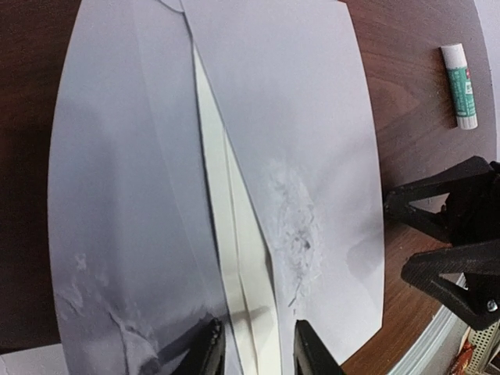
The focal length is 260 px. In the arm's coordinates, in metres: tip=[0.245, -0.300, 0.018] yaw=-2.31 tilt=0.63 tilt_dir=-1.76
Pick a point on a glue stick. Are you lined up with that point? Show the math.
Glue stick: at (461, 86)
Going straight down, the gripper lands at: (245, 319)
Error right in the image: about 0.229 m
Error up in the image: about 0.149 m
Image right, in the arm's axes = (cos(yaw), sin(yaw)) = (cos(-2.31), sin(-2.31)) = (-0.674, -0.739)
Image up, in the arm's axes = (-sin(yaw), cos(yaw)) = (0.739, -0.674)
Move = error right * image right + error up * image up = 0.229 * (-0.674, -0.739) + 0.149 * (0.739, -0.674) = (-0.044, -0.270) m
Goal = tip + move = (0.245, -0.300) + (-0.044, -0.270) = (0.201, -0.570) m
Distance to move = sqrt((-0.044)^2 + (-0.270)^2) = 0.274 m
Lined up (within 0.02 m)? 0.274 >= 0.02, so no
